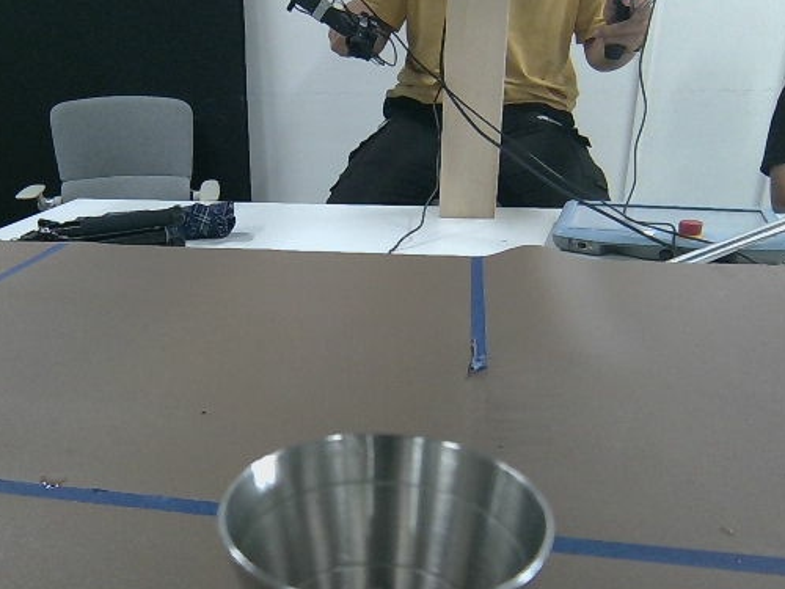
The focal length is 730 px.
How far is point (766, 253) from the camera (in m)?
0.930
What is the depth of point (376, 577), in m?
0.243
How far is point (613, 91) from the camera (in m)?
2.301
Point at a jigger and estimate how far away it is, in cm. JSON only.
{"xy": [383, 550], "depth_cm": 24.5}
